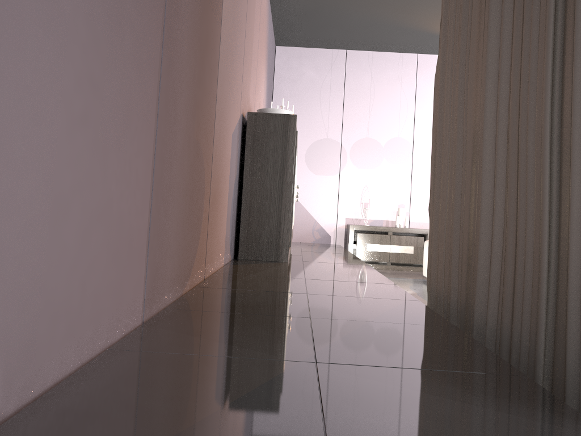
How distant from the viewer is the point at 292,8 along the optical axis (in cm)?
577

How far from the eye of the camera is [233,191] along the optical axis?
11.2ft

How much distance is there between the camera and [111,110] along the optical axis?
1.16 m

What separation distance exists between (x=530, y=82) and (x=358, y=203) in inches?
213

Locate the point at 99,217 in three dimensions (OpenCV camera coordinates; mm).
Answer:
(-427, 53, 1120)

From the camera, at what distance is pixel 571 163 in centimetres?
131

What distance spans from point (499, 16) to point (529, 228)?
877 millimetres

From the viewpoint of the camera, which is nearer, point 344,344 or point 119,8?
point 119,8

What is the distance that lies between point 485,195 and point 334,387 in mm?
1171

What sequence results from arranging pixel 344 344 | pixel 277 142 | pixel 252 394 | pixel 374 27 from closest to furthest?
pixel 252 394, pixel 344 344, pixel 277 142, pixel 374 27

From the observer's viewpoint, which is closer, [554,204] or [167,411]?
[167,411]

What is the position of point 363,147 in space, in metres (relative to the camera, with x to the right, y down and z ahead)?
(1.02, -0.64, 7.01)

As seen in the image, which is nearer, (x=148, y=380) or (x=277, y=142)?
(x=148, y=380)

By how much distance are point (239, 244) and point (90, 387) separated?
2690mm

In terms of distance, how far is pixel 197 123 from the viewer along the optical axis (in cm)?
211

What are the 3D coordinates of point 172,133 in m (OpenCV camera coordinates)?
(-0.40, -0.21, 1.72)

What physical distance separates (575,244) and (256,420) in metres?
0.94

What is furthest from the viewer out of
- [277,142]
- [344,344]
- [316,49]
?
[316,49]

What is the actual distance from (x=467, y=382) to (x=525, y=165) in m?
0.81

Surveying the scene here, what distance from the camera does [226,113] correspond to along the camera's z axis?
2.89m

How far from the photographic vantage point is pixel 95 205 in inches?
43.2

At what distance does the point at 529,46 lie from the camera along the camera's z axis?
1648mm

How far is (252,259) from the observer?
3.63m
